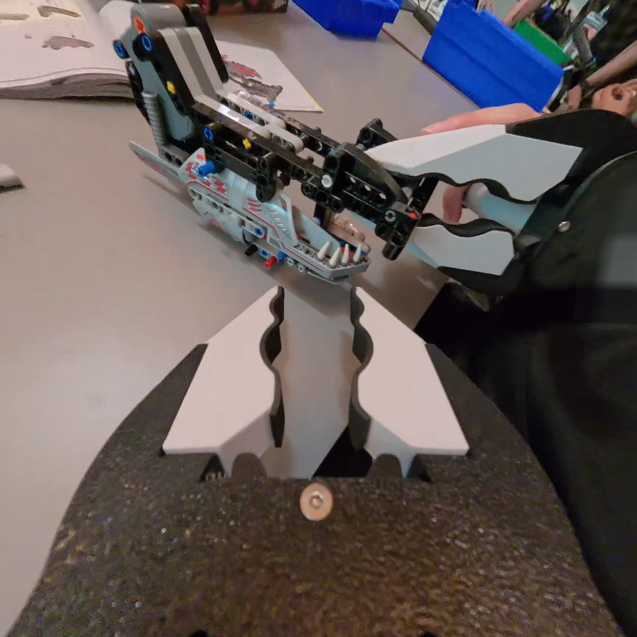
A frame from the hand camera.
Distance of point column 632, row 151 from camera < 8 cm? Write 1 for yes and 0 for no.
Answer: 0
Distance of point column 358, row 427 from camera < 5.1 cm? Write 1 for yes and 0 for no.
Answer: 0
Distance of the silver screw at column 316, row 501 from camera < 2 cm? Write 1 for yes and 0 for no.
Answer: 0
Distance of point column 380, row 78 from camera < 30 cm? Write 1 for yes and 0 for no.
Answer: 0
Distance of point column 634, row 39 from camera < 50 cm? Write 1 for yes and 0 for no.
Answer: 0
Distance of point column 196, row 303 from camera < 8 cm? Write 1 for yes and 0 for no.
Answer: 0
